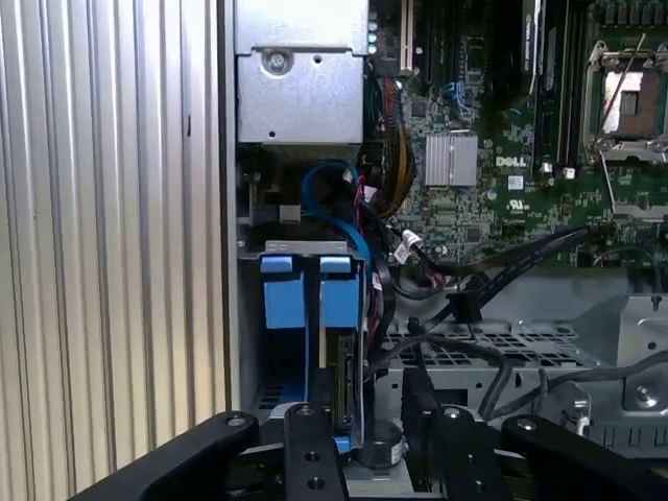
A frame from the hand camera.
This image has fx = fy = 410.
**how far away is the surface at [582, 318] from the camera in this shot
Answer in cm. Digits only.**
33.0

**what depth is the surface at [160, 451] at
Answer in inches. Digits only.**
3.6

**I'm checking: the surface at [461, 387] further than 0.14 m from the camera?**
yes

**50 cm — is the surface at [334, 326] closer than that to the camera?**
yes

